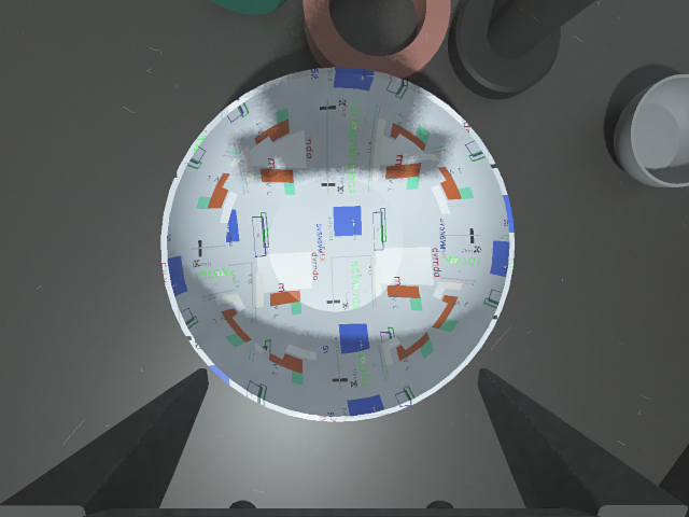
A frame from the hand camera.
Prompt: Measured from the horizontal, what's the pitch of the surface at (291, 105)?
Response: about 70 degrees

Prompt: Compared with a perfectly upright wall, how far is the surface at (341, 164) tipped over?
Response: about 56 degrees

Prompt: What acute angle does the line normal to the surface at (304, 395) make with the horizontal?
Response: about 12 degrees

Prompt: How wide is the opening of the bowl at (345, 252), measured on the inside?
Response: about 0.22 m

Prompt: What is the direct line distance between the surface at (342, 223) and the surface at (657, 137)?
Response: about 0.30 m

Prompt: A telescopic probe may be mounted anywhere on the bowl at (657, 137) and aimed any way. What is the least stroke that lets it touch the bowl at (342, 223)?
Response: about 0.14 m

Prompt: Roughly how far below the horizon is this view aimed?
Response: about 82 degrees

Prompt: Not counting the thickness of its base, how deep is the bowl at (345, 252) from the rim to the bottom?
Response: about 0.08 m

